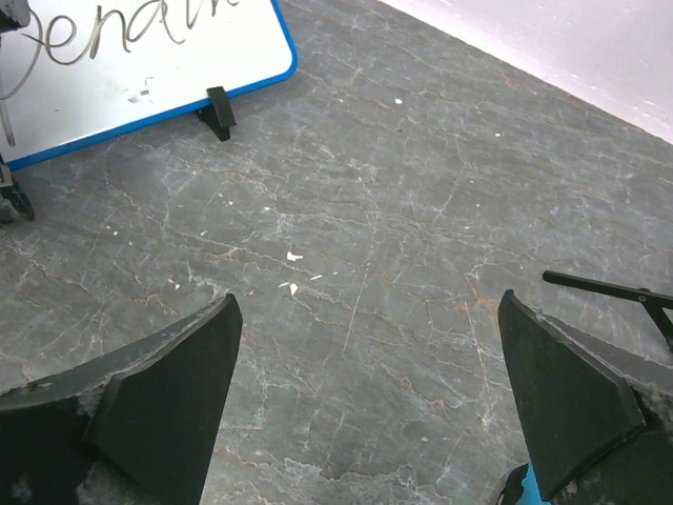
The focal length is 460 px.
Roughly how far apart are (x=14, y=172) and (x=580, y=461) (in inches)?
15.07

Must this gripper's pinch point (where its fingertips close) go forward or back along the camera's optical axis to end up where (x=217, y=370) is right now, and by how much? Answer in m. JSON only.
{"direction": "back", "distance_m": 0.020}

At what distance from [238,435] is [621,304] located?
0.276m

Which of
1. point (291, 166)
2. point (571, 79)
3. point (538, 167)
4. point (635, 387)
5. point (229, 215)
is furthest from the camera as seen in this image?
point (571, 79)

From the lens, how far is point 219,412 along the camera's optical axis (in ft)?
0.433

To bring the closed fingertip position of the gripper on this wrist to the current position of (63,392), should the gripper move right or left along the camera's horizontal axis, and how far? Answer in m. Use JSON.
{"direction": "left", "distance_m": 0.054}

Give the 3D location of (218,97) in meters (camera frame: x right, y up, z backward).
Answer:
(-0.089, 0.118, -0.354)

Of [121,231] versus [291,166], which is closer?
[121,231]

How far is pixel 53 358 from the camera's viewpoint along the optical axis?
26.2cm

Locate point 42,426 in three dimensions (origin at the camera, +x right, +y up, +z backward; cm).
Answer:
(-3.9, -2.3, -6.4)

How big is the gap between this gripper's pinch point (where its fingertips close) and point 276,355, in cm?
14.0

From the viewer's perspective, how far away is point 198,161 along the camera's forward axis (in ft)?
1.173

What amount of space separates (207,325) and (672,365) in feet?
1.045

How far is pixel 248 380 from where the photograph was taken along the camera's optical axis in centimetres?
26.3

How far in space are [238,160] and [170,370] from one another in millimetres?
281

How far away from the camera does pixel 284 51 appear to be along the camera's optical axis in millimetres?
383

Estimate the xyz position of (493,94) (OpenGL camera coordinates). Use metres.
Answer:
(0.160, 0.161, -0.449)

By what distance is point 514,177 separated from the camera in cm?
38.1

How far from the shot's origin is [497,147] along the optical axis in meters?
0.402

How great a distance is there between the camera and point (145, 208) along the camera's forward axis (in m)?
0.327

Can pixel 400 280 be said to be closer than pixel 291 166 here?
Yes

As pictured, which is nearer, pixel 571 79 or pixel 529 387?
pixel 529 387

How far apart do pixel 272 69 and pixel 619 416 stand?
367 millimetres

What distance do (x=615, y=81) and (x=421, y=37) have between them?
212 millimetres

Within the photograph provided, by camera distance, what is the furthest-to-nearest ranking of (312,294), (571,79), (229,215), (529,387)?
(571,79), (229,215), (312,294), (529,387)

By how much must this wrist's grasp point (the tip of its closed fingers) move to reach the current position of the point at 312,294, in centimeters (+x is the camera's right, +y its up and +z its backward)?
(-2.6, -1.0, -15.0)

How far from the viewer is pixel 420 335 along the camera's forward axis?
288 millimetres
